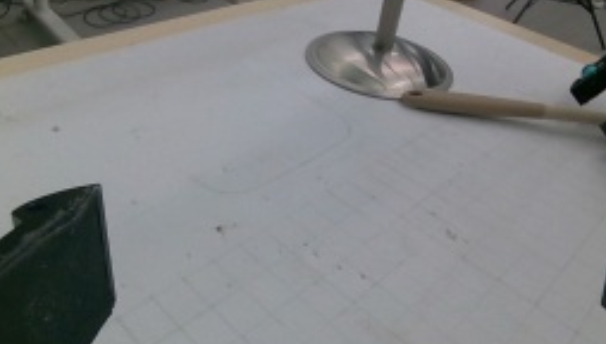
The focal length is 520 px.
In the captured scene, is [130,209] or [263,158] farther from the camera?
[263,158]

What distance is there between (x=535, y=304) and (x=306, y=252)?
0.135m

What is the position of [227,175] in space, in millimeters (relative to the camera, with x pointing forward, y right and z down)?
(356, -51, 3)

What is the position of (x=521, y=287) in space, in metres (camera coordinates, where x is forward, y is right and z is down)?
(0.304, 0.129, 0.069)

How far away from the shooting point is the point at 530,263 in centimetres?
32.1

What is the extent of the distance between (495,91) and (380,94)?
13.0 cm

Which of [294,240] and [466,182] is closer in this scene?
[294,240]

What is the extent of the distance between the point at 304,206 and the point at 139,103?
0.558 feet

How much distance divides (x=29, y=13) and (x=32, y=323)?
2177mm

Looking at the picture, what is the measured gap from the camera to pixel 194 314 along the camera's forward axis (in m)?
0.262

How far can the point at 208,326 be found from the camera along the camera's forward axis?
258 millimetres

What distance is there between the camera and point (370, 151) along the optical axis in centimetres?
40.0

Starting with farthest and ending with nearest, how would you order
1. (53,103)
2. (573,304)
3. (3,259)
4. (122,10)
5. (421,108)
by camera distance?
(122,10) > (421,108) > (53,103) > (573,304) > (3,259)

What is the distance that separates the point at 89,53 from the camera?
0.473 m

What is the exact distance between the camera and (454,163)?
0.400m

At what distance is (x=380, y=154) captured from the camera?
39.8 centimetres

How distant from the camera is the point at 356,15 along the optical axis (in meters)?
0.636

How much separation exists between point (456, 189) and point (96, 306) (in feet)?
1.065

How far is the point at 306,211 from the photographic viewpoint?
1.100ft

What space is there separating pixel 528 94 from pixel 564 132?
7.0 cm

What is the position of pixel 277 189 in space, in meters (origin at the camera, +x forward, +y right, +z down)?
(0.349, -0.017, 0.012)

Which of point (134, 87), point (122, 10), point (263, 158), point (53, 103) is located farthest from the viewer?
point (122, 10)

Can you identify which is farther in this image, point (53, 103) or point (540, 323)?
point (53, 103)
